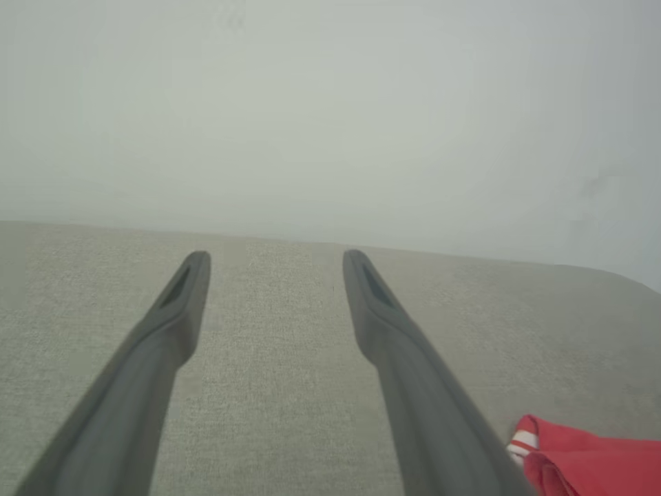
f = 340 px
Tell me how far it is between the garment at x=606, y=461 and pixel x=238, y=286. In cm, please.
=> Approximately 30.7 centimetres.
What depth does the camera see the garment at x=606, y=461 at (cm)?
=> I'd say 23.5 centimetres.
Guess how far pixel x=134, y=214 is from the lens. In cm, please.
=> Estimated at 54.6 centimetres.
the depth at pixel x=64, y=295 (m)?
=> 0.269 metres.
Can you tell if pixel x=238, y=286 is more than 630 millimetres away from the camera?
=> no
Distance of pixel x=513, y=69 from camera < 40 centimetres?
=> no
